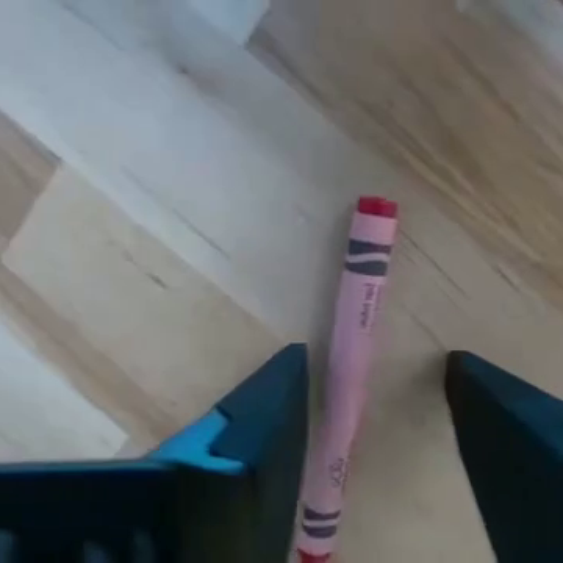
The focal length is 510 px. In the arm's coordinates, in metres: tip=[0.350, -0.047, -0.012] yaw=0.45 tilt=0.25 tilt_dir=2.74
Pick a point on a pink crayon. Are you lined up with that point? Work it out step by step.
Pink crayon: pixel (374, 219)
Spot straight below the gripper: (395, 364)
Error right in the picture ~ -0.004 m
Error up in the picture ~ 0.032 m
Picture right, in the arm's axes = (cos(yaw), sin(yaw)) = (cos(0.45), sin(0.45)) = (0.900, 0.435)
Picture up, in the arm's axes = (-sin(yaw), cos(yaw)) = (-0.435, 0.900)
Move = error right * picture right + error up * picture up = -0.004 * (0.900, 0.435) + 0.032 * (-0.435, 0.900) = (-0.018, 0.027) m
Target = tip + move = (0.350, -0.047) + (-0.018, 0.027) = (0.332, -0.020) m
Length of the move = sqrt((-0.018)**2 + 0.027**2) = 0.032 m
Lined up (within 0.02 m)? 0.032 >= 0.02, so no
